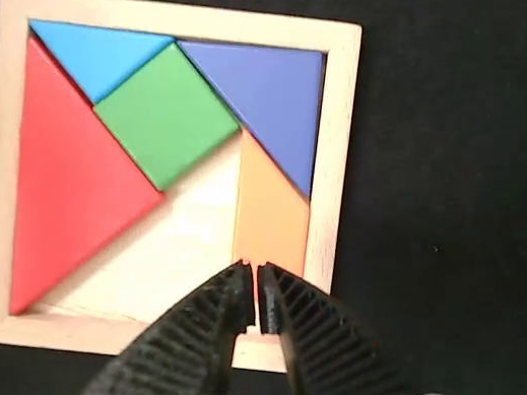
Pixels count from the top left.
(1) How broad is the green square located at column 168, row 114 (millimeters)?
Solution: ~36 millimeters.
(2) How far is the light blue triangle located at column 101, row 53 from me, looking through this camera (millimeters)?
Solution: ~158 millimeters.
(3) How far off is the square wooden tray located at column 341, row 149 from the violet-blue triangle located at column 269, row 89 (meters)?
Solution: ~0.032 meters.
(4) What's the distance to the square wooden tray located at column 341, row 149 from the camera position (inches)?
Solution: ~6.2 inches.
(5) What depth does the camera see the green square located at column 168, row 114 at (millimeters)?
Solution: ~158 millimeters.
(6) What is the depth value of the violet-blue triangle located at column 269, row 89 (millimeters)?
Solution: ~157 millimeters.
